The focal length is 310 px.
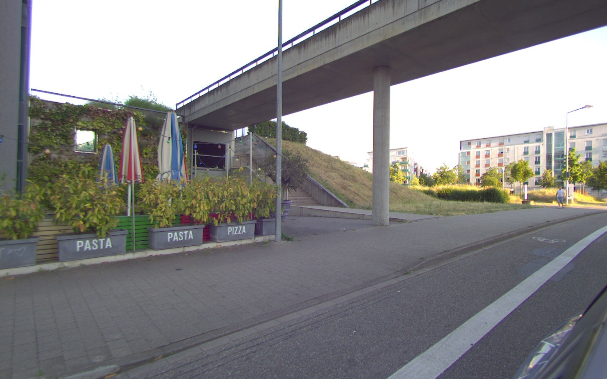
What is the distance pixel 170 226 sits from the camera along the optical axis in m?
6.20

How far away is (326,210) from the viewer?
15.5 m

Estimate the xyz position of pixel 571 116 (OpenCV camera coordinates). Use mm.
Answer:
(24470, -6044, 28262)

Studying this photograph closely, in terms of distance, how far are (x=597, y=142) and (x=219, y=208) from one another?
10331 centimetres

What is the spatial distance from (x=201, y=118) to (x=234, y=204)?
14.3 meters

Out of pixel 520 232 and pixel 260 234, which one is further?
pixel 520 232

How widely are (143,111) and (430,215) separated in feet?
62.8

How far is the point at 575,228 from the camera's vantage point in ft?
38.3

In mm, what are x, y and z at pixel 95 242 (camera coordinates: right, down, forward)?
(-3532, 946, 5426)

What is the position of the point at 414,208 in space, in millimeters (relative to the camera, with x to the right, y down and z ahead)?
(6451, 1221, 17544)

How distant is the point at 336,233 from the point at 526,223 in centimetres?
792

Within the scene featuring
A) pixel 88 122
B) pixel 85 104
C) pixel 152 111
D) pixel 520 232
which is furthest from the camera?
pixel 85 104

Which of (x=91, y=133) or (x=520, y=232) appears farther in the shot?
(x=91, y=133)

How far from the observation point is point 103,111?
17357mm

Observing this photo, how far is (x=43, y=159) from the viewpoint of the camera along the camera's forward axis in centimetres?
1570

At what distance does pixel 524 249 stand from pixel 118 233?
8866 mm

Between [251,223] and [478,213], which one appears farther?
[478,213]

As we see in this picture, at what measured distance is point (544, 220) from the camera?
505 inches

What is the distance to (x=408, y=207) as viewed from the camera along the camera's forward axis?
61.1ft

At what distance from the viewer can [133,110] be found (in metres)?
21.2

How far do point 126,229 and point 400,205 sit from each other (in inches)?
703

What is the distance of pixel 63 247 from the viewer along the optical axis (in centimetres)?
515

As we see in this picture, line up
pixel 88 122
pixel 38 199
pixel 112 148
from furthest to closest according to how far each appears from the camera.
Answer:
pixel 88 122
pixel 112 148
pixel 38 199
